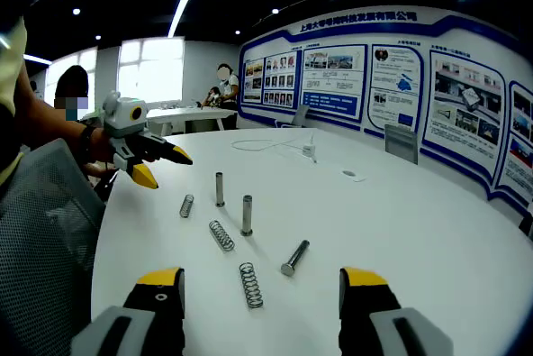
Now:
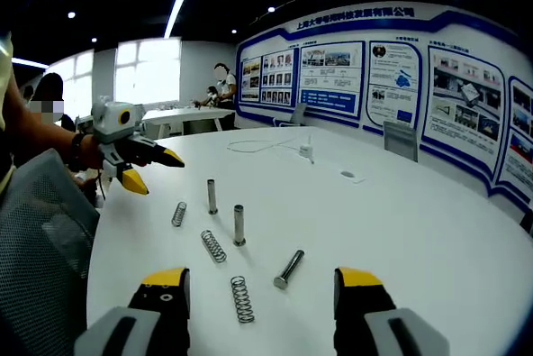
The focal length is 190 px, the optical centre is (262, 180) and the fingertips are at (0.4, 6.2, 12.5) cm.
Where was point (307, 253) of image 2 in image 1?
[311, 244]
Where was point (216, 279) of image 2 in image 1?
[224, 267]
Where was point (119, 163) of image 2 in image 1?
[130, 157]
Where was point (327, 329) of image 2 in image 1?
[330, 326]
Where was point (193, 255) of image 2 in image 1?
[200, 245]
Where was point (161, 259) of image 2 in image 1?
[168, 249]
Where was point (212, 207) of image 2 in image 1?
[220, 200]
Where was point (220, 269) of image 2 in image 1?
[228, 257]
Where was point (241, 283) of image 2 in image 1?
[250, 269]
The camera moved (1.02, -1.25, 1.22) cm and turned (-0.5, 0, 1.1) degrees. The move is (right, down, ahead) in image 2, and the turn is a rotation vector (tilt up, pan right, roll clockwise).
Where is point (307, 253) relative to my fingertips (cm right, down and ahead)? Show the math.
Same point in image 1: (311, 244)
Lens distortion: too large to triangulate
Depth ≈ 23.6 cm
Right of the camera ≈ 6.0 cm
Down from the camera ≈ 9.7 cm
Offset = (right, down, depth) - fingertips = (6.0, 9.7, 23.6) - (0.4, 6.2, 12.5) = (5.6, 3.5, 11.1) cm
Would closing now pinch that exact spot? no
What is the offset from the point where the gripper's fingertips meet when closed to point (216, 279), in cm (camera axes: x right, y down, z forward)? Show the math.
Same point in image 1: (224, 267)
Lens distortion: too large to triangulate
Depth ≈ 19.1 cm
Right of the camera ≈ -5.3 cm
Down from the camera ≈ 11.3 cm
Offset = (right, down, depth) - fingertips = (-5.3, 11.3, 19.1) - (0.4, 6.2, 12.5) = (-5.7, 5.1, 6.6) cm
Would closing now pinch that exact spot? no
